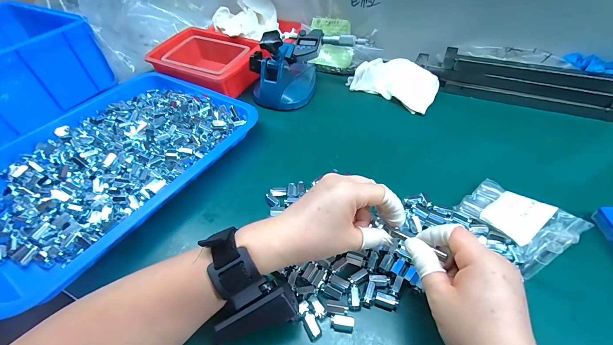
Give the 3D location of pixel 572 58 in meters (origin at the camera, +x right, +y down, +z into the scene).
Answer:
(0.422, -0.180, 0.457)

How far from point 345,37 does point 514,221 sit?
363mm

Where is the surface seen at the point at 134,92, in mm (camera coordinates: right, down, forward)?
(-327, -151, 540)

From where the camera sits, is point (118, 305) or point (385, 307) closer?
point (118, 305)

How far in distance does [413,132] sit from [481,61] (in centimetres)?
18.8

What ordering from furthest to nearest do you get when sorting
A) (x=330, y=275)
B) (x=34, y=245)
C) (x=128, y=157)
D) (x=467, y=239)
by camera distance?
(x=128, y=157), (x=34, y=245), (x=330, y=275), (x=467, y=239)

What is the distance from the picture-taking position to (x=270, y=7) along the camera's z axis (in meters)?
0.616

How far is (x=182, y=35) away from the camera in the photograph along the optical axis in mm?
596

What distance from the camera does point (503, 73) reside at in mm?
486

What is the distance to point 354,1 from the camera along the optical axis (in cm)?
51.3

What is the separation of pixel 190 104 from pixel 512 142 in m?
0.507

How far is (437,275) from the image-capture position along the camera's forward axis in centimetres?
22.6

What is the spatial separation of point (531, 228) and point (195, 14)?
760mm

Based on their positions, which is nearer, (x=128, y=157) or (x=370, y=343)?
(x=370, y=343)

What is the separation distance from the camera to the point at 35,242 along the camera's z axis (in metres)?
0.332

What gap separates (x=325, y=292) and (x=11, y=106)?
0.629 m

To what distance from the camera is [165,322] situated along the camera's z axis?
237 mm

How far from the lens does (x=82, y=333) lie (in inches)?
8.65

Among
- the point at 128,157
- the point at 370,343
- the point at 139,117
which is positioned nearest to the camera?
the point at 370,343

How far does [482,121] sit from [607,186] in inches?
6.76

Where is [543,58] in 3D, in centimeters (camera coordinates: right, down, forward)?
(38.5, -18.6, 46.7)

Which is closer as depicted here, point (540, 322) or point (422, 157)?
point (540, 322)

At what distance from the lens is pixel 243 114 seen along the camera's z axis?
1.551ft
